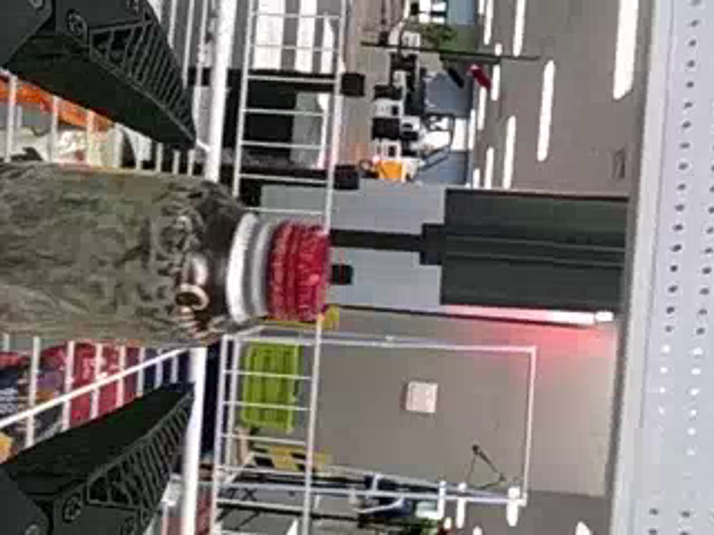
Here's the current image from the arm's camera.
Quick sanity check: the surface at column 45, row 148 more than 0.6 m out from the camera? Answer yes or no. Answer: No.
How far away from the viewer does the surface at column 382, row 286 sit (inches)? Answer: 80.7
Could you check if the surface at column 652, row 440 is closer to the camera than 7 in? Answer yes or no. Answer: No.
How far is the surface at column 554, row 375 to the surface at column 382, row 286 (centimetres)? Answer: 79.7
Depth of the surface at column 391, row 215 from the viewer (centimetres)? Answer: 203.8
